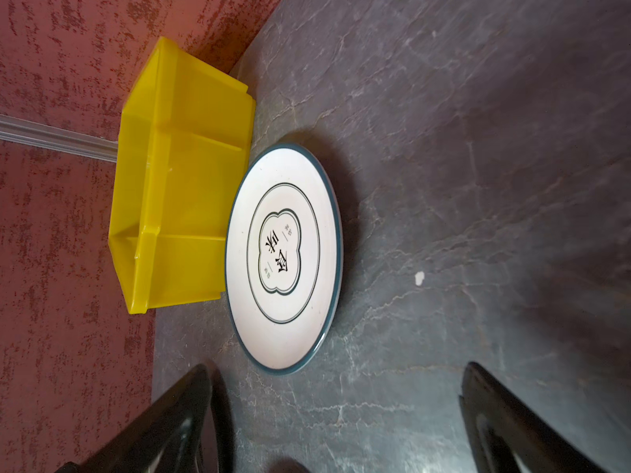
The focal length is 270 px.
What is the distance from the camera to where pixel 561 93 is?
3.97 inches

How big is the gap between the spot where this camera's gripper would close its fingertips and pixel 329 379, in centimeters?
11.1

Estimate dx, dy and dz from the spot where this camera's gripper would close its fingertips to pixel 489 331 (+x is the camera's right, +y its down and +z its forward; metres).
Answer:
(0.074, -0.008, 0.021)

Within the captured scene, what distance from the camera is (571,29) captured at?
0.326ft

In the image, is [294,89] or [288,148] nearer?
[288,148]

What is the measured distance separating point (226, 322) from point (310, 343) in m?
0.186

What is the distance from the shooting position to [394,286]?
0.514 ft

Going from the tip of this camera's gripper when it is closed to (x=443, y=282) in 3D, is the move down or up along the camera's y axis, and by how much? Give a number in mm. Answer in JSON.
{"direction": "up", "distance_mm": 26}

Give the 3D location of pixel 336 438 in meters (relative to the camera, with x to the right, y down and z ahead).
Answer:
(0.015, 0.130, 0.185)

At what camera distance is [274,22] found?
291 millimetres

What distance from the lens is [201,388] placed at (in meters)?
0.096

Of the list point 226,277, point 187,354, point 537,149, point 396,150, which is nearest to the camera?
point 537,149

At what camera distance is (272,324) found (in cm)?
24.7

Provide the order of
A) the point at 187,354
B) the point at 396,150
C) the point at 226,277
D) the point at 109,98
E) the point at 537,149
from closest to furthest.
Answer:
the point at 537,149, the point at 396,150, the point at 226,277, the point at 187,354, the point at 109,98

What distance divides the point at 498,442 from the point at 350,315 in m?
0.111

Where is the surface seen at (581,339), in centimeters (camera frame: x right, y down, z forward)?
(9.9, 3.6, 9.4)

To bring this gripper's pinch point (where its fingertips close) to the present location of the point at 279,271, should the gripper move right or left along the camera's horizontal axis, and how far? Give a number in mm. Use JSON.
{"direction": "left", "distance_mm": 37}

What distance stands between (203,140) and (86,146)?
1.726 feet

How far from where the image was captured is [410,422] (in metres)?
0.144

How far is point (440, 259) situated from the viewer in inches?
5.36

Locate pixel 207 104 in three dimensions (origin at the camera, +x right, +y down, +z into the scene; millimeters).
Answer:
(-109, -127, 277)

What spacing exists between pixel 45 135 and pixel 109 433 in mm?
596

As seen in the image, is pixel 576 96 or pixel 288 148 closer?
pixel 576 96

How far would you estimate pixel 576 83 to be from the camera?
0.098 metres

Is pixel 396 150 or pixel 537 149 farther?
pixel 396 150

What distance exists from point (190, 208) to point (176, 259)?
4.9 centimetres

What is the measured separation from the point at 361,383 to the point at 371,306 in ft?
0.156
